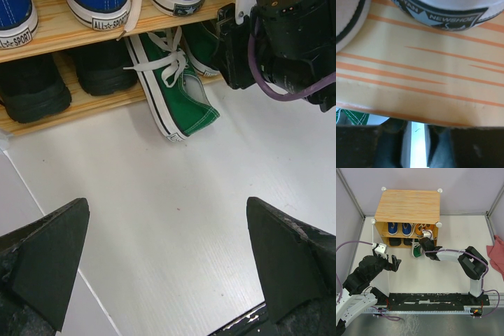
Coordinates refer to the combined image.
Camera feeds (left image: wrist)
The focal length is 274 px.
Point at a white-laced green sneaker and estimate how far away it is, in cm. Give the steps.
Position in the image: (180, 98)
Edges: (144, 93), (195, 70)
Apparent size = √((195 - 144)² + (93 - 70)²) = 56 px
Physical size ≈ 8.2 cm
Distance = focal length · physical size / apparent size = 274 · 8.2 / 56 = 40.1 cm
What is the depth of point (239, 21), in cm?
27.3
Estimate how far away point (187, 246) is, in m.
0.38
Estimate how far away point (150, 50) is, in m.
0.38
